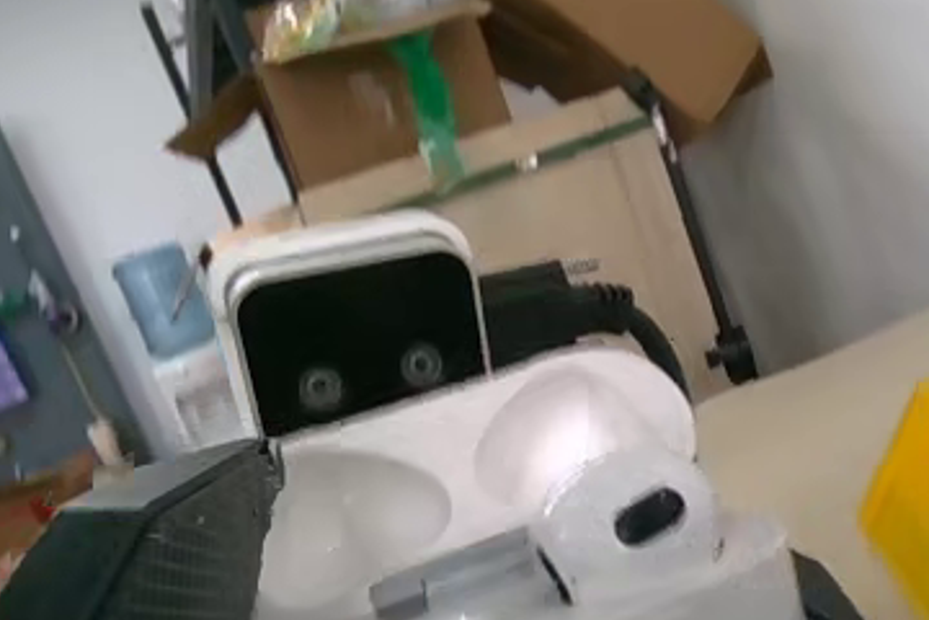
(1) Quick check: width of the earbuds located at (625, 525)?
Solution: 1.7 centimetres
